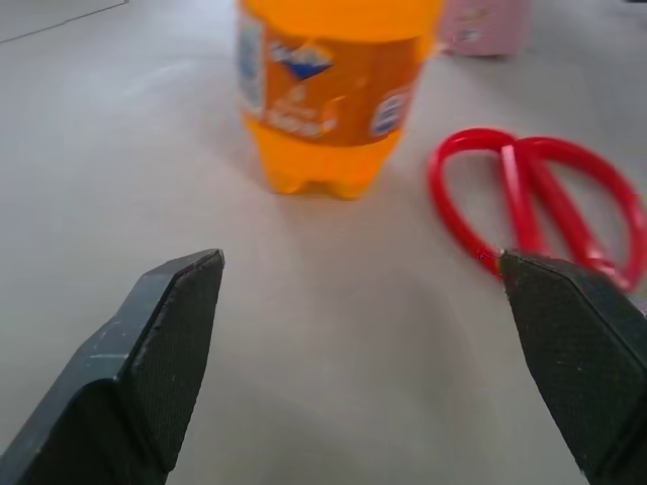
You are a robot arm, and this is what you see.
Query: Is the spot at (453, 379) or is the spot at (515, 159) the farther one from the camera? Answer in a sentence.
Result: Of the spot at (453, 379) and the spot at (515, 159), the one sitting further away is the spot at (515, 159).
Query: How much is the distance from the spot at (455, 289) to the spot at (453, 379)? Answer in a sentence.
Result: The distance from the spot at (455, 289) to the spot at (453, 379) is 3.3 cm.
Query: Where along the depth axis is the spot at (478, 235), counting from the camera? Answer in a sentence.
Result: The camera sees the spot at (478, 235) at a depth of 14.9 cm.
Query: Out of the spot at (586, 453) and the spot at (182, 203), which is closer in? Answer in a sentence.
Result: Between the spot at (586, 453) and the spot at (182, 203), the one that comes first in depth is the spot at (586, 453).
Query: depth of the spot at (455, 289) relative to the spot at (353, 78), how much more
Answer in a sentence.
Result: The camera's distance to the spot at (455, 289) is greater than its distance to the spot at (353, 78) by 2.1 cm.
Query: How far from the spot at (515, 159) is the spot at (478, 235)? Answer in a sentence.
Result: The spot at (478, 235) and the spot at (515, 159) are 4.4 cm apart.
